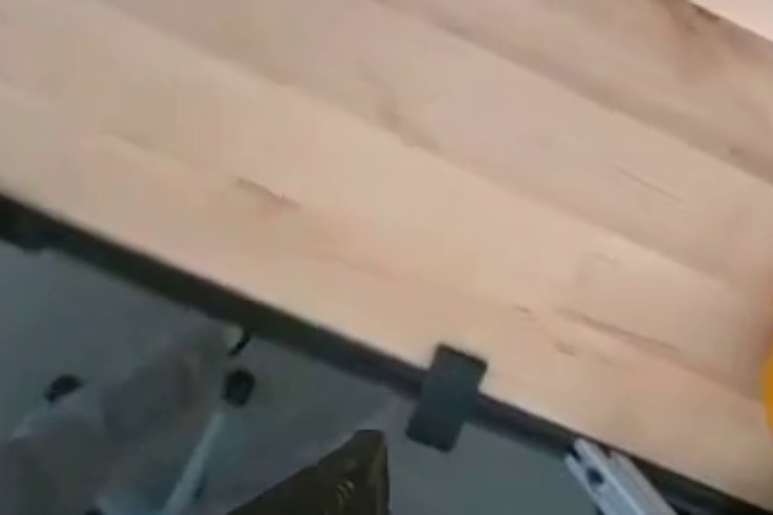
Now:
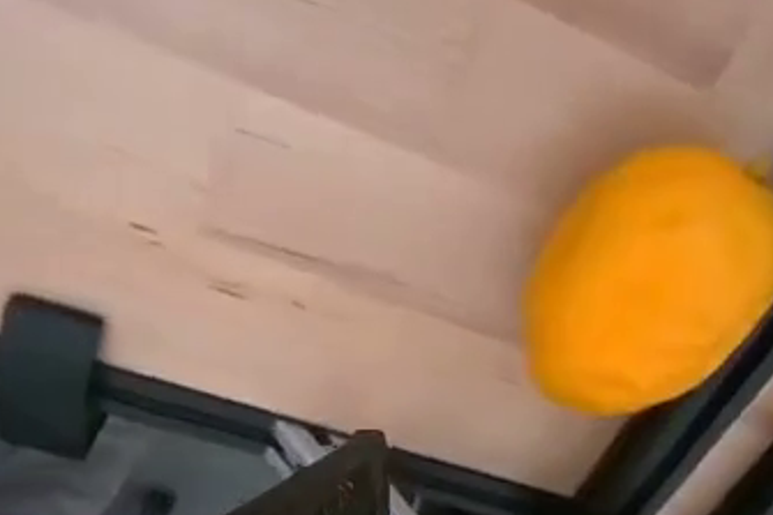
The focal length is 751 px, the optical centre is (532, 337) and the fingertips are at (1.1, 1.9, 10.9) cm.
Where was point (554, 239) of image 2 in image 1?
out of view
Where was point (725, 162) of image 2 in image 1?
out of view
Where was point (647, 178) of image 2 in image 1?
out of view
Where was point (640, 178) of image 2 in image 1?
out of view
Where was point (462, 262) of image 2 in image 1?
[722, 340]
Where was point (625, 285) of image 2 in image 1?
out of view
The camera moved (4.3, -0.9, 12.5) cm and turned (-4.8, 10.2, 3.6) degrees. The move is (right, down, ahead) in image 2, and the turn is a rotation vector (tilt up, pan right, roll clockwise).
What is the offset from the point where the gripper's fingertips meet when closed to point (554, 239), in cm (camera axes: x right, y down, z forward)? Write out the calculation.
In image 1: out of view, so can't triangulate
Estimated depth ≈ 18.6 cm
Right of the camera = (x − centre x) × depth ÷ focal length = (554 − 532) × 18.6 ÷ 751 = 0.5 cm
Down from the camera = (y − centre y) × depth ÷ focal length = (239 − 337) × 18.6 ÷ 751 = -2.4 cm
Offset = (right, down, depth) − fingertips = (0.5, -2.4, 18.6) − (1.1, 1.9, 10.9) = (-0.6, -4.3, 7.7) cm
Between the fingers? no
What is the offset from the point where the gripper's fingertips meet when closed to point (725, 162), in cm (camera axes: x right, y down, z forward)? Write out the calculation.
In image 1: out of view, so can't triangulate
Estimated depth ≈ 17.4 cm
Right of the camera = (x − centre x) × depth ÷ focal length = (725 − 532) × 17.4 ÷ 751 = 4.5 cm
Down from the camera = (y − centre y) × depth ÷ focal length = (162 − 337) × 17.4 ÷ 751 = -4.1 cm
Offset = (right, down, depth) − fingertips = (4.5, -4.1, 17.4) − (1.1, 1.9, 10.9) = (3.4, -6.0, 6.5) cm
Between the fingers? no
